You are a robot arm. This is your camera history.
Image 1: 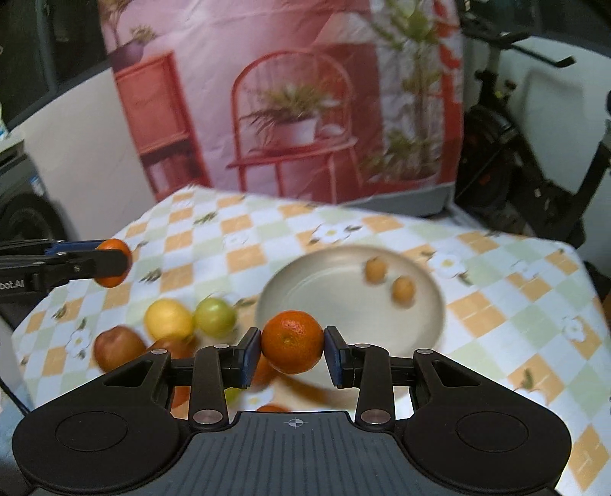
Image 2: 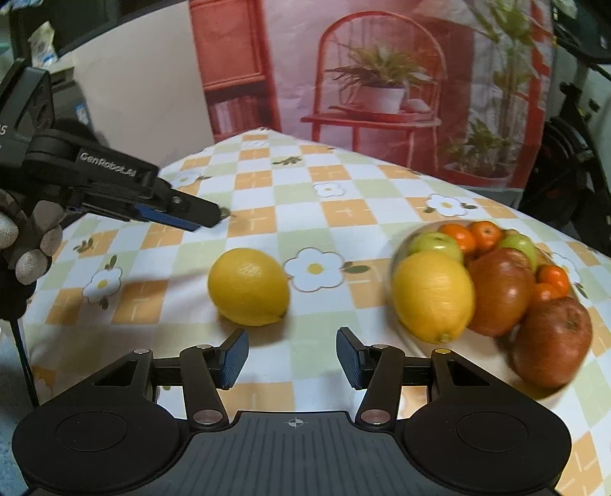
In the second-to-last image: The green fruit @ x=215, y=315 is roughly 5 centimetres across.
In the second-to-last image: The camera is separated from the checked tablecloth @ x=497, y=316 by 26 centimetres.
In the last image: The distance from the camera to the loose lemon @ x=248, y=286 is 18 centimetres.
